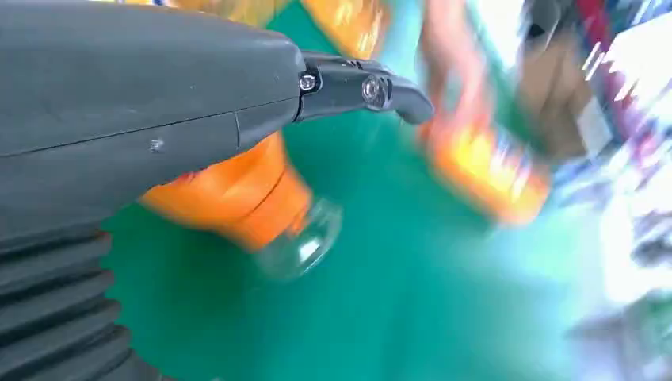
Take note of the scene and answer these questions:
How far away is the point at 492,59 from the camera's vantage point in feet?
2.221
